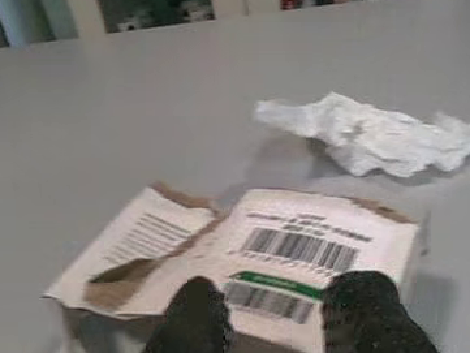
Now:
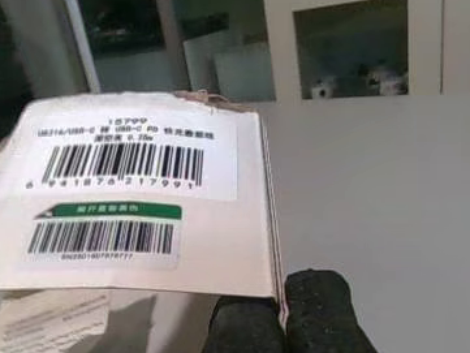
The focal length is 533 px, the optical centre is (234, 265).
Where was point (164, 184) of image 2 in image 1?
moved
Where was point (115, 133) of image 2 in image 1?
moved
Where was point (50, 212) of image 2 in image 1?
moved
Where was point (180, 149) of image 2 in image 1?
moved
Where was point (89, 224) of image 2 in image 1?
moved
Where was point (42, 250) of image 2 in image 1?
moved
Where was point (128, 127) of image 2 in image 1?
moved
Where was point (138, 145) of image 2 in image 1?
moved
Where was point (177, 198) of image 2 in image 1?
moved
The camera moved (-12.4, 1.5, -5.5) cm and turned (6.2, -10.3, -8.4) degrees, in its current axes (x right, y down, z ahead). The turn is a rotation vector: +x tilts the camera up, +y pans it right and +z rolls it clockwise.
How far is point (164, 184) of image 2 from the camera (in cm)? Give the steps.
In image 1: it moved, so can't triangulate
Depth by eye ≈ 11.7 cm
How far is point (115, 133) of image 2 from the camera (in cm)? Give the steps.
In image 1: it moved, so can't triangulate
Depth by eye ≈ 12.5 cm
